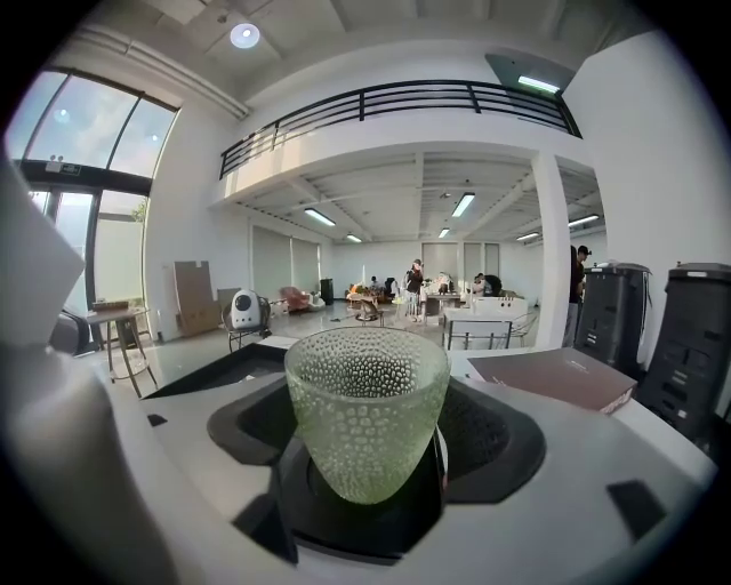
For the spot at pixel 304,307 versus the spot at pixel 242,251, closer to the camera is the spot at pixel 242,251.
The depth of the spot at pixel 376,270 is 5.94 metres.
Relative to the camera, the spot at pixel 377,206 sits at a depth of 3.72 metres.
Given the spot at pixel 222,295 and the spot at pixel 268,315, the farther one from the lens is the spot at pixel 222,295.
